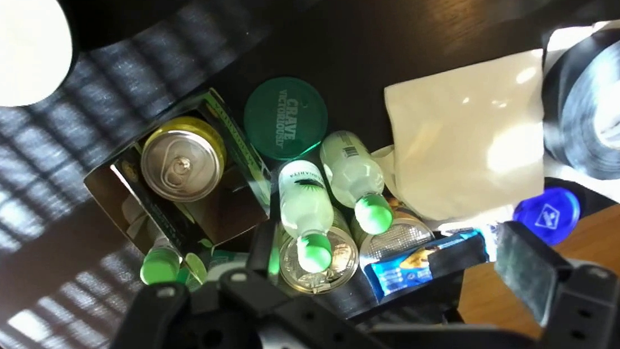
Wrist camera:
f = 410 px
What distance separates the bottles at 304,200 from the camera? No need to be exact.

36 centimetres.

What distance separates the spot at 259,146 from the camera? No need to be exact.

43 centimetres.

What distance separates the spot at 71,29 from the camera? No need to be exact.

33 centimetres.

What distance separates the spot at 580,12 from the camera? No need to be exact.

42 centimetres.

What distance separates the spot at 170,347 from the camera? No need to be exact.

9 centimetres.

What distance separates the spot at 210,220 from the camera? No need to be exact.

36 centimetres.

